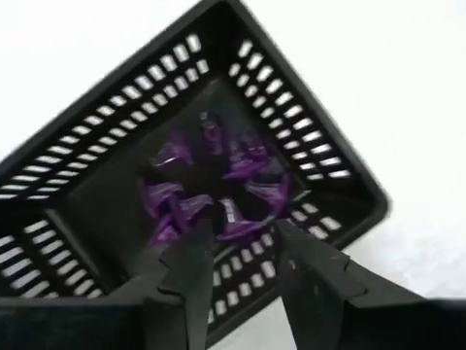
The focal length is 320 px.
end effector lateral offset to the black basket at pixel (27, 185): left by 9.9 cm
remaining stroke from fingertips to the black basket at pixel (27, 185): 4.1 cm
